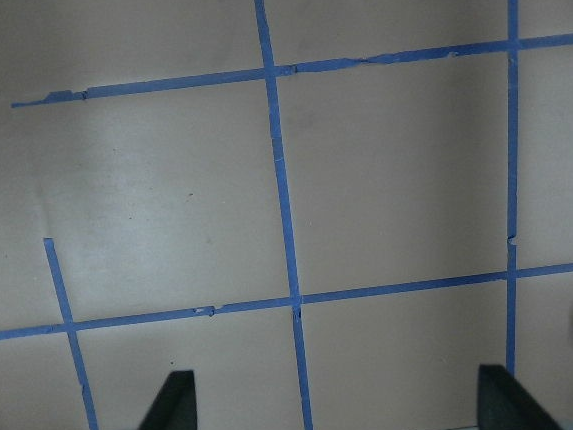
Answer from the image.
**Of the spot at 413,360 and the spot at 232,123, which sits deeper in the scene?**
The spot at 413,360

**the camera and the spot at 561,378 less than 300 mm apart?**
No

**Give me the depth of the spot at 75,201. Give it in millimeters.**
480 mm

